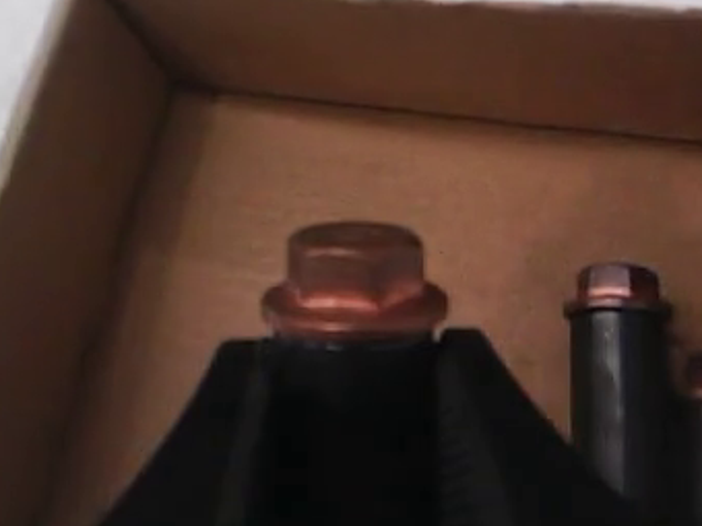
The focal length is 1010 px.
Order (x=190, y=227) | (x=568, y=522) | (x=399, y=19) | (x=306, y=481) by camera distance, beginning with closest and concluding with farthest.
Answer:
(x=568, y=522), (x=306, y=481), (x=399, y=19), (x=190, y=227)

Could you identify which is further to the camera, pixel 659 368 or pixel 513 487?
pixel 659 368

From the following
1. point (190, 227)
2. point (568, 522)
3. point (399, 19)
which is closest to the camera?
point (568, 522)

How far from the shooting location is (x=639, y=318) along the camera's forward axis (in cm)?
21.2

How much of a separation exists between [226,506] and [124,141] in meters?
0.176

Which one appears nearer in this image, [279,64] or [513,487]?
[513,487]

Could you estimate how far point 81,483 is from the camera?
229 mm

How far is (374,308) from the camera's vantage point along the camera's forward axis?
101 mm

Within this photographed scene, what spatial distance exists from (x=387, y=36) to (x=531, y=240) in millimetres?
58

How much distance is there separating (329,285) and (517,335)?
0.433ft

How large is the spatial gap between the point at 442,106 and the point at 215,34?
5.7cm

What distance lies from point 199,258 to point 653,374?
107 millimetres

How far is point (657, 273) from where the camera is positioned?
0.228 m

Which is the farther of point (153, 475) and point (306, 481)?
point (306, 481)

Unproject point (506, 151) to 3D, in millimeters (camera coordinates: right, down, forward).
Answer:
(38, -27, 244)

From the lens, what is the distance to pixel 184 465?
0.280 feet

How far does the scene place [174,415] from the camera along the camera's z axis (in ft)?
0.769

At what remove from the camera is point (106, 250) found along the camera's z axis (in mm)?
243

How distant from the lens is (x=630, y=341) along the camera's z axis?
210 mm

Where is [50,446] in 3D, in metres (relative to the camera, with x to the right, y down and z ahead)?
(-0.067, 0.040, 0.233)

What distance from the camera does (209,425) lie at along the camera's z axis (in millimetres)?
92

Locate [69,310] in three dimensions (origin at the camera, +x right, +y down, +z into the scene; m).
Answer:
(-0.063, 0.010, 0.231)

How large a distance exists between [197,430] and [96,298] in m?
0.159
